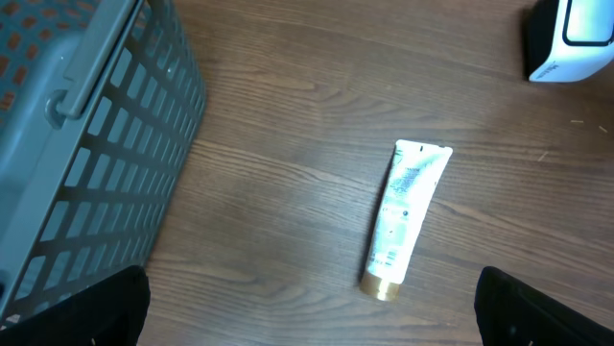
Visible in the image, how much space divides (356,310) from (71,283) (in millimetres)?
322

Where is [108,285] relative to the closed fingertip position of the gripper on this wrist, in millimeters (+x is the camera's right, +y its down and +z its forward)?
(-49, -6, -18)

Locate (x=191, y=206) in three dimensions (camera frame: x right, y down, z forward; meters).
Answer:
(-0.164, 0.045, 0.434)

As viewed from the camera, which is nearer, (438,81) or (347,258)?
(347,258)

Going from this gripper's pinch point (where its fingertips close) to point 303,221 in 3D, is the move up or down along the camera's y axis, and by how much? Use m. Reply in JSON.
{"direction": "down", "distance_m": 0.032}

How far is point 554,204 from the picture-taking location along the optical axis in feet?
1.458

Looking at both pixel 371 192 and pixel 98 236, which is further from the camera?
pixel 371 192

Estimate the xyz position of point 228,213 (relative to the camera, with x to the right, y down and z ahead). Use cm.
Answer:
(-11.1, 5.5, 43.4)

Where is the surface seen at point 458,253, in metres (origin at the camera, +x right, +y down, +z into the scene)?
(0.208, 0.110, 0.432)

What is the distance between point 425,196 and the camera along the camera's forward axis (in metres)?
0.398

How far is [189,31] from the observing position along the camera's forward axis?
469 millimetres

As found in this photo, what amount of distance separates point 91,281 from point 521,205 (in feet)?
1.737

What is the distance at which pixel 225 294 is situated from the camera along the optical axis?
419 mm

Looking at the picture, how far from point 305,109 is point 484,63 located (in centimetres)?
28.3

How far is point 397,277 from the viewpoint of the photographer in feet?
1.242

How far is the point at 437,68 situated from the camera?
0.470 meters

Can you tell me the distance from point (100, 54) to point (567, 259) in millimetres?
581

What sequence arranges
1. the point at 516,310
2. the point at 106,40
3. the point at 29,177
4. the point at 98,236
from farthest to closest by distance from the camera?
1. the point at 29,177
2. the point at 98,236
3. the point at 106,40
4. the point at 516,310

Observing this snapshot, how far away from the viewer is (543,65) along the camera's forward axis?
1.417ft

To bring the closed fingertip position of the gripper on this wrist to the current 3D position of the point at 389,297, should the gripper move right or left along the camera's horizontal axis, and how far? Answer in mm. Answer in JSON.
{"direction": "right", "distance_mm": 100}

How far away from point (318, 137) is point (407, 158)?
5.05 inches

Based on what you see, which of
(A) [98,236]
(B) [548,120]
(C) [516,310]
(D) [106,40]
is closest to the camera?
(C) [516,310]

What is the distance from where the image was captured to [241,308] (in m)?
0.417

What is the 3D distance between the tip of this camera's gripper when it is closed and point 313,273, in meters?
0.344

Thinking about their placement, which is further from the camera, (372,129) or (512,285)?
(372,129)

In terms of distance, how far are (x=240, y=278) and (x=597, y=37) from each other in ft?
1.876

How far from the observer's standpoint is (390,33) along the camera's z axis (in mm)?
476
